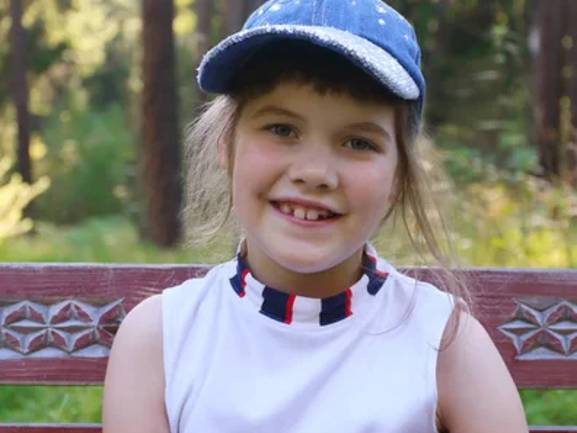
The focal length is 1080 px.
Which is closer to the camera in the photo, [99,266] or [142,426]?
[142,426]

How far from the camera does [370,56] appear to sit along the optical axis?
1.80 metres

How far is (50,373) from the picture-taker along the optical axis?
2.43m

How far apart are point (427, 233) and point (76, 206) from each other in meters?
28.7

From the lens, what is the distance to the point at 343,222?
6.26 feet

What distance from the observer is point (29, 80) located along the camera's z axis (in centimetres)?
2365

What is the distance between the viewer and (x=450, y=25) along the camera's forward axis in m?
25.9

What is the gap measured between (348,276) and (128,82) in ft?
104

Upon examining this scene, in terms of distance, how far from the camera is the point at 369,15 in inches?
75.5

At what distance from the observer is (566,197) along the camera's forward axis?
17.7ft

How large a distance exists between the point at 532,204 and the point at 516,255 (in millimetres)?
723

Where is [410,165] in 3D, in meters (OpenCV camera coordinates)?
(0.23, -0.10, 2.03)

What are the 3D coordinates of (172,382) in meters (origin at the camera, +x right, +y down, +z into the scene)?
(-0.22, 0.32, 2.06)

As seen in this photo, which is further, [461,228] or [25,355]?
[461,228]

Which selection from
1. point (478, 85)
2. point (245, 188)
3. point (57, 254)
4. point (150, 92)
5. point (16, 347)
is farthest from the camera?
point (478, 85)

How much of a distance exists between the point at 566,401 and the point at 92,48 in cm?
2513

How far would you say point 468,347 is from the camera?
202 centimetres

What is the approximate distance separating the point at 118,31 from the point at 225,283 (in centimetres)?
3377

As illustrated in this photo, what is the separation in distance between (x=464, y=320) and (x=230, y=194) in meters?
0.55

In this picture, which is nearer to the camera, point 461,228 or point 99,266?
point 99,266

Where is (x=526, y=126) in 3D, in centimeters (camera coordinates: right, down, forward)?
(472, -179, 2128)

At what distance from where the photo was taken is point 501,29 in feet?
17.7

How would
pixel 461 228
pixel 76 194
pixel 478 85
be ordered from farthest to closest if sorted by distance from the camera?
pixel 76 194 → pixel 478 85 → pixel 461 228
